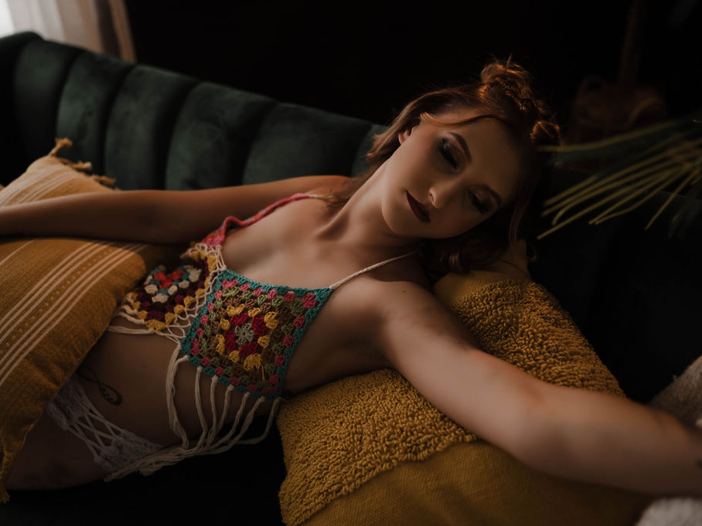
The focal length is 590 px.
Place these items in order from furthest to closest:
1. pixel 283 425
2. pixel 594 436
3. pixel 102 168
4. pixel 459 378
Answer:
1. pixel 102 168
2. pixel 283 425
3. pixel 459 378
4. pixel 594 436

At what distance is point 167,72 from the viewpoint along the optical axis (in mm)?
1705

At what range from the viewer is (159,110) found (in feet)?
5.34

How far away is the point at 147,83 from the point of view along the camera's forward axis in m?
1.68

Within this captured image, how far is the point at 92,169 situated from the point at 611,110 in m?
1.87

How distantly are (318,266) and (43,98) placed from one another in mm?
1383

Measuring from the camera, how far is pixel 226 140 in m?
1.52

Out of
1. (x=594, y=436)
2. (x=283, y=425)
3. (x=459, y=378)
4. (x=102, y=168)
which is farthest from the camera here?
(x=102, y=168)

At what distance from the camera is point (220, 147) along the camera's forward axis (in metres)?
1.52

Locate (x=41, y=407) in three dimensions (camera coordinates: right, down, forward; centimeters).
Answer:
(-51, 24, 96)

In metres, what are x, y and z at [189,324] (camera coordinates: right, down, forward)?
(-0.28, 0.11, 1.03)

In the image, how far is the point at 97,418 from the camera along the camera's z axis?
3.34ft

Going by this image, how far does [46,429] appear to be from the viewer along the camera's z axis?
3.41 feet

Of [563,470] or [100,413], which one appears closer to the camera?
[563,470]

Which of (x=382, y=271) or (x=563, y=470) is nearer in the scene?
(x=563, y=470)

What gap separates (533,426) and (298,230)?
1.85 feet

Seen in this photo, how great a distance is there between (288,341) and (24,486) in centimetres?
56

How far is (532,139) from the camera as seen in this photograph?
963 millimetres

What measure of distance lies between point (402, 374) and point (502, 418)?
0.22 m

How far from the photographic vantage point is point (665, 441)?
0.63m

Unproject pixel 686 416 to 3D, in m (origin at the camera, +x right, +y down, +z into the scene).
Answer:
(0.47, 0.22, 0.84)

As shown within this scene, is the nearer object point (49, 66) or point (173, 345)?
point (173, 345)

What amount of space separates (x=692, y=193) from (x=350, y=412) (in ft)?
1.81
